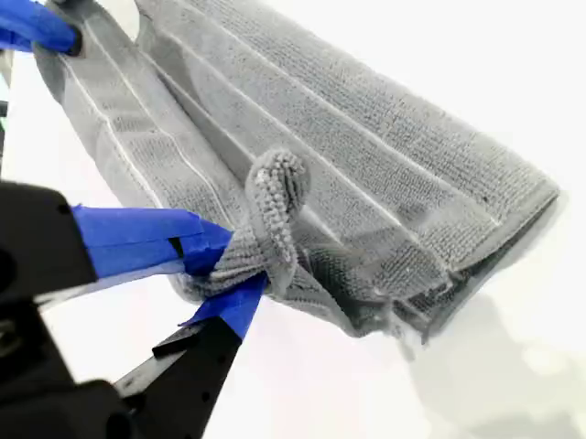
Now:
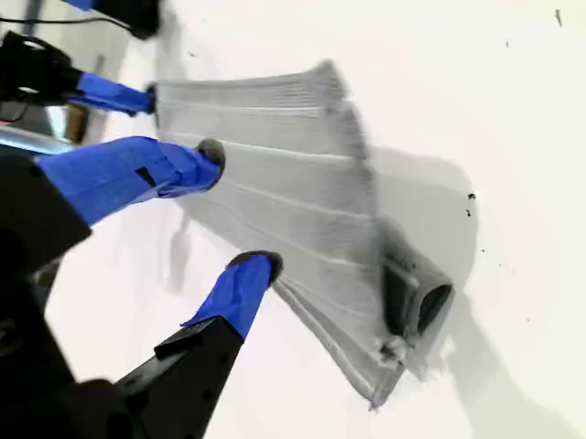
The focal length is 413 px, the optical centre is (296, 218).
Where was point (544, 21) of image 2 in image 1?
out of view
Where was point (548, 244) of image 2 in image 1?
out of view
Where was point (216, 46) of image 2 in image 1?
out of view
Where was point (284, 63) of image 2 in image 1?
out of view
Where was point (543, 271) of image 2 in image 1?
out of view
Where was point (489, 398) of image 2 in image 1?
out of view
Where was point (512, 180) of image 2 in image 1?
out of view
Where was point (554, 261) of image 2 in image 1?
out of view
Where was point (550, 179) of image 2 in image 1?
out of view
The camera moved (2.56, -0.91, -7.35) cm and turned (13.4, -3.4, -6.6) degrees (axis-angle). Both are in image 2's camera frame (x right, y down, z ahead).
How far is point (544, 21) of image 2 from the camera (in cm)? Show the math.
Match in image 1: out of view, so can't triangulate
Estimated depth: about 19.4 cm
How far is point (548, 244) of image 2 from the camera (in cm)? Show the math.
Match in image 1: out of view, so can't triangulate
Estimated depth: about 18.3 cm
